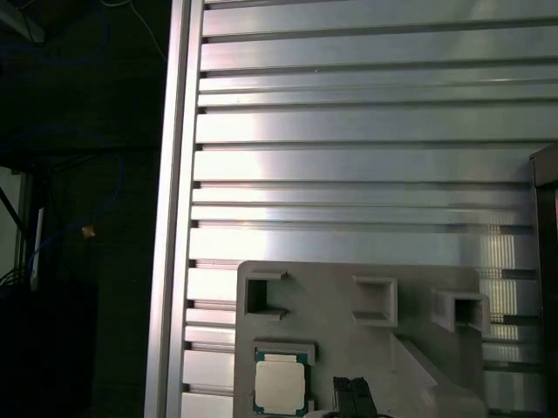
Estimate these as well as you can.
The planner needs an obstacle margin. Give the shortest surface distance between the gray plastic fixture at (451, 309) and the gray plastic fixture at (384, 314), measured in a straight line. 0.04m
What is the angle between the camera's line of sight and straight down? 9°
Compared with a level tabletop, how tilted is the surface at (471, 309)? 82°
